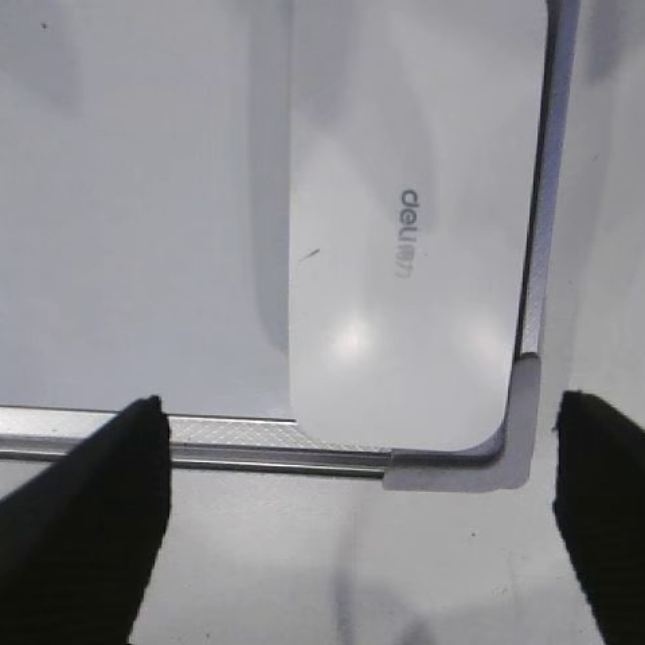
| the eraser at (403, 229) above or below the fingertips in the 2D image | above |
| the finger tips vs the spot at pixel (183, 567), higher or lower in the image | higher |
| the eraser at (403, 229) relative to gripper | right by 14 millimeters, up by 13 millimeters and forward by 80 millimeters |
